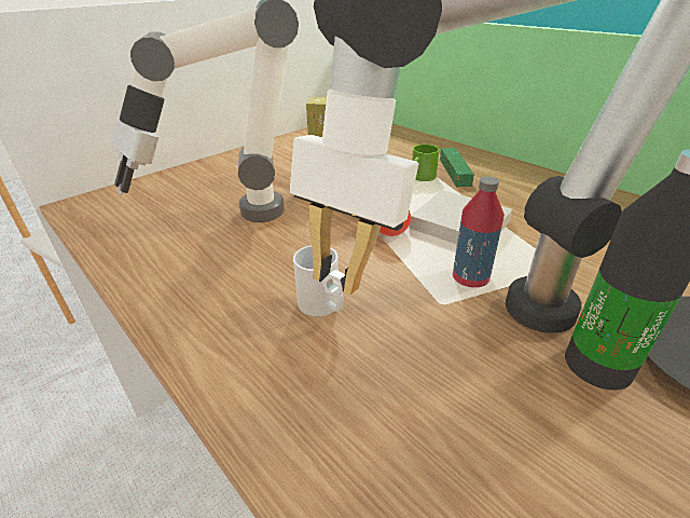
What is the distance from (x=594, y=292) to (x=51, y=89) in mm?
1150

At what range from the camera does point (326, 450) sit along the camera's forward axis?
50.6 cm

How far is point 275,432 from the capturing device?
52.7 cm

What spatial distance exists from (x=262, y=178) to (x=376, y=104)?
55.9 cm

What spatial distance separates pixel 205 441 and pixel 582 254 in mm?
550

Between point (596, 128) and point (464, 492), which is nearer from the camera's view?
point (464, 492)

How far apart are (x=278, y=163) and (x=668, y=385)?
40.02 inches

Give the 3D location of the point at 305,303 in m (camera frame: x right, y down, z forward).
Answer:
(-0.064, 0.073, 0.688)

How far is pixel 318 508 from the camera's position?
45.2cm

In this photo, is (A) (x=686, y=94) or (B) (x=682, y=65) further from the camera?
(A) (x=686, y=94)

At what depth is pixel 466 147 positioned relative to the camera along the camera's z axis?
4.301 ft

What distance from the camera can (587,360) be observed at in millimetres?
566

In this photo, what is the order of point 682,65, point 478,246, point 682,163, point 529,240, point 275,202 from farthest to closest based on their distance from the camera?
1. point 275,202
2. point 529,240
3. point 478,246
4. point 682,65
5. point 682,163

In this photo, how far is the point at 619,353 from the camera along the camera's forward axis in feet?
1.745

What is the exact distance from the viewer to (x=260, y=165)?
88.4 cm

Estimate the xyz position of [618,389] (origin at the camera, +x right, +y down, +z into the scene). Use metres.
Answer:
(0.366, 0.174, 0.568)

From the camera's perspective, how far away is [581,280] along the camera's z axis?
763mm

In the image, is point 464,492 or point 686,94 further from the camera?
point 686,94

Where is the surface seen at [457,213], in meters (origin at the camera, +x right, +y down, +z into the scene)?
(0.241, -0.098, 0.907)

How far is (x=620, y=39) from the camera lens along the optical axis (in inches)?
36.80

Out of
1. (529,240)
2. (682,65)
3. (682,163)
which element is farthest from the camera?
(529,240)

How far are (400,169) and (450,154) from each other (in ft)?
2.745

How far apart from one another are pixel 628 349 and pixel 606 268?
0.352 feet
